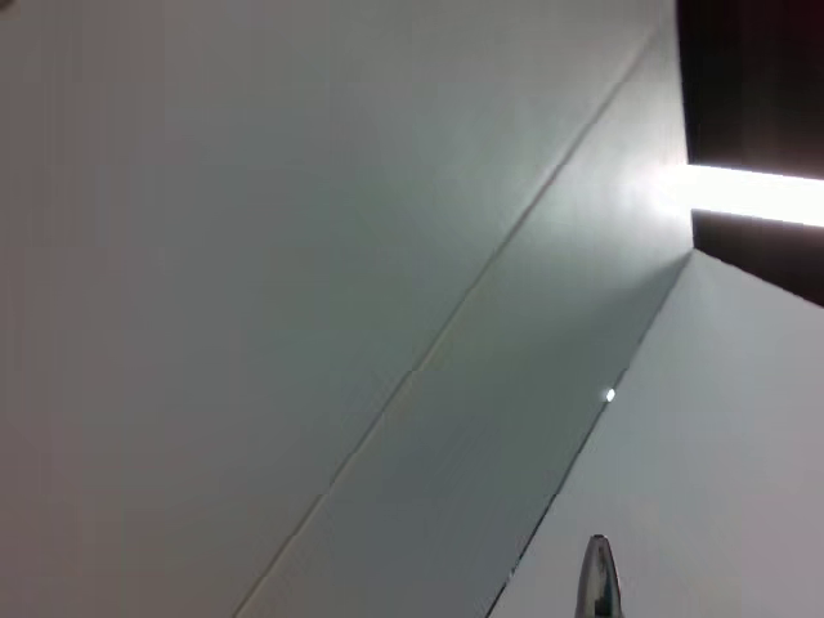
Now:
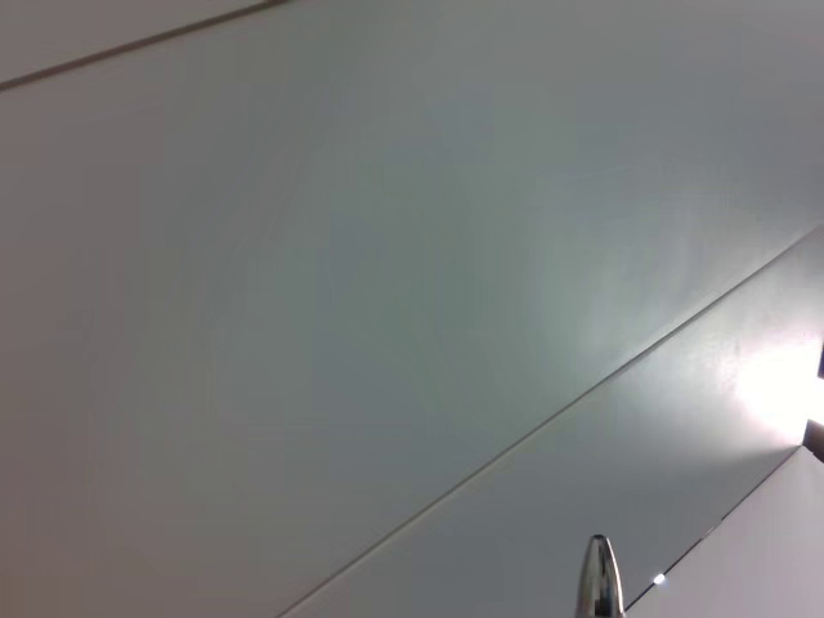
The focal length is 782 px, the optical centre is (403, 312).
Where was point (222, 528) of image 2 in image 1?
[157, 544]
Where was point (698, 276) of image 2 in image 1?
[549, 131]
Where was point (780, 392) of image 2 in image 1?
[660, 208]
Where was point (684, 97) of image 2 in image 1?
out of view
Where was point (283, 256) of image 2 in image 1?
[113, 267]
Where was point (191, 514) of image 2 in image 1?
[119, 544]
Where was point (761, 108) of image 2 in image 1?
out of view
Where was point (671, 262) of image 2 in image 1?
[518, 127]
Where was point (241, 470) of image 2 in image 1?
[154, 485]
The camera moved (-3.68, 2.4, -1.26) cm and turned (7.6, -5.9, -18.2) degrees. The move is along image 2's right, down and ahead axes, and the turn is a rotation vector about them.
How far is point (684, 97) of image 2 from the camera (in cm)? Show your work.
In image 1: out of view, so can't triangulate
Estimated depth ≈ 65.0 cm
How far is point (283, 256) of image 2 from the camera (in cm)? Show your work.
In image 1: (113, 267)
Lens distortion: small
Without the rotation = (113, 267) rotated by (-7.6, 5.9, 18.2) degrees = (213, 296)
Shift in x = 213 - 283 = -70 px
Pixels from centre = 213 - 403 = -190 px
Depth = (focal length * move right - pixels from centre * move ahead) / shift = (782 * (-3.68) - (-190) * (-1.26)) / (-70) = (-2877.76 - 239.4) / (-70) = -3117.16 / (-70) = 44.5 cm
